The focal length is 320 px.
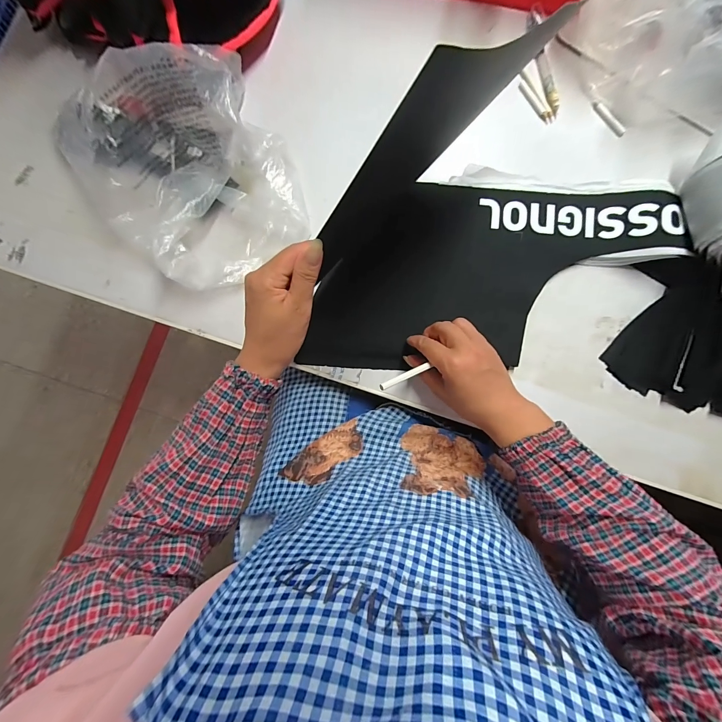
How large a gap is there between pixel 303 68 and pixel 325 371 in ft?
1.54

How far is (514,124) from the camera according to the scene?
438mm

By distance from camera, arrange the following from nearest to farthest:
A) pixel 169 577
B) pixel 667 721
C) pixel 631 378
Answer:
pixel 667 721 < pixel 169 577 < pixel 631 378

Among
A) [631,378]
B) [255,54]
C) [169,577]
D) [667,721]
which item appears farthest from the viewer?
[255,54]

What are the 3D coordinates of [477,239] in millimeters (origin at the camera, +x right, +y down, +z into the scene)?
(157, -163, 425)

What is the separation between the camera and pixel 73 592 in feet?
0.72

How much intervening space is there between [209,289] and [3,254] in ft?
1.01

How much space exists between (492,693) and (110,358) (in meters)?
1.54

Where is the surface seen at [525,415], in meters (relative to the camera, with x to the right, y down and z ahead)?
(0.166, 0.055, 0.321)

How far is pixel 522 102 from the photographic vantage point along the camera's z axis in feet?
1.46

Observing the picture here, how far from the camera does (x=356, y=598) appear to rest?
0.619ft

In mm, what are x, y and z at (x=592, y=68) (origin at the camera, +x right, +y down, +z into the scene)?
(325, -412, 445)

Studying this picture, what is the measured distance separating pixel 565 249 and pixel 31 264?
0.72 metres

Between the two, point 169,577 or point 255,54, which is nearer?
point 169,577

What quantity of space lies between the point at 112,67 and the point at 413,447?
56.7 cm

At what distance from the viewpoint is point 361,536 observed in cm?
24.9

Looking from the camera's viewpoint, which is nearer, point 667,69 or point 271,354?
point 271,354

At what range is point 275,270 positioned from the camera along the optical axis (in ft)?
0.89

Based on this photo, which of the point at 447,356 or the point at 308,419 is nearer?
the point at 447,356

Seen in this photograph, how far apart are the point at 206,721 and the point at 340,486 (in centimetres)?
19.5

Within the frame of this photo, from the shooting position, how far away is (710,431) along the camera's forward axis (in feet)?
1.28

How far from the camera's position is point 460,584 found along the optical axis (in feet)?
0.70

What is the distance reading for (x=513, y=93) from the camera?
1.472 ft
